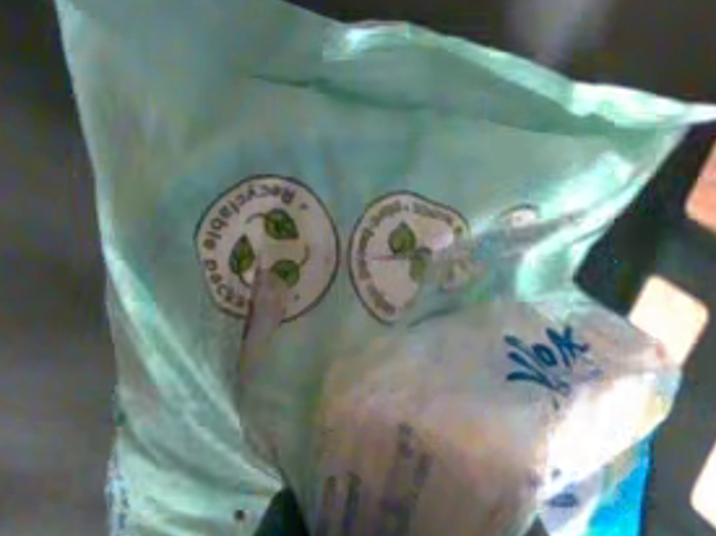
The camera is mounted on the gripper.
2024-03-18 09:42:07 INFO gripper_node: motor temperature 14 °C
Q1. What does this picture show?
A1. It shows a close-up of a crumpled, pale green plastic bag with round leaf logos printed on it, against a dark background.

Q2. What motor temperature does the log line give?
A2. The log line gives a motor temperature of 14 °C.

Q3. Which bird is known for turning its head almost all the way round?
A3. The owl

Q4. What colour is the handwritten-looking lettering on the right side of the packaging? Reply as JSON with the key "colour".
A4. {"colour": "blue"}

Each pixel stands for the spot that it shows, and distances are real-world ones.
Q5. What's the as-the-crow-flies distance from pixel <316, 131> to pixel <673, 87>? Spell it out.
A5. seven centimetres

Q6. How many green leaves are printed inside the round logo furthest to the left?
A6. There are three green leaves in that logo.

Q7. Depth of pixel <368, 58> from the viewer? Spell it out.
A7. ten centimetres

